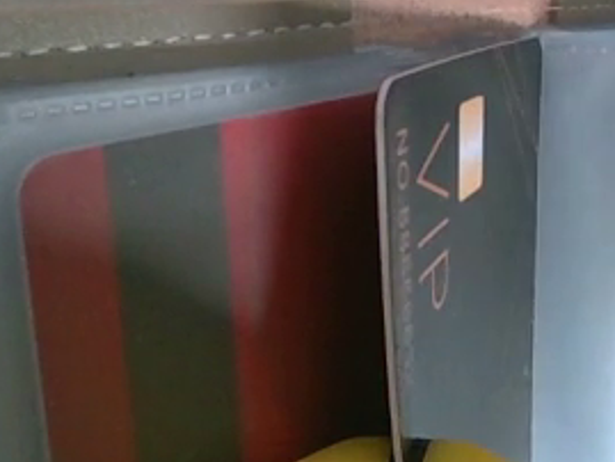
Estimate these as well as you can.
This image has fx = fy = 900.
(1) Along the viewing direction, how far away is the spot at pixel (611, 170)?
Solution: roughly 11.9 centimetres
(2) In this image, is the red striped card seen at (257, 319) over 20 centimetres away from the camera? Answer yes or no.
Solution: no
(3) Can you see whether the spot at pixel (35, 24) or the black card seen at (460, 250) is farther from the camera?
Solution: the black card seen at (460, 250)
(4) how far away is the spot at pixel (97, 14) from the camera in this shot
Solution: roughly 8.3 centimetres
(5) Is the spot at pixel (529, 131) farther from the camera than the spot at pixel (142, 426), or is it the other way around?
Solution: the spot at pixel (529, 131)
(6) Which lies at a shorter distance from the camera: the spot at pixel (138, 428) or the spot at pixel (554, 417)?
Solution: the spot at pixel (138, 428)
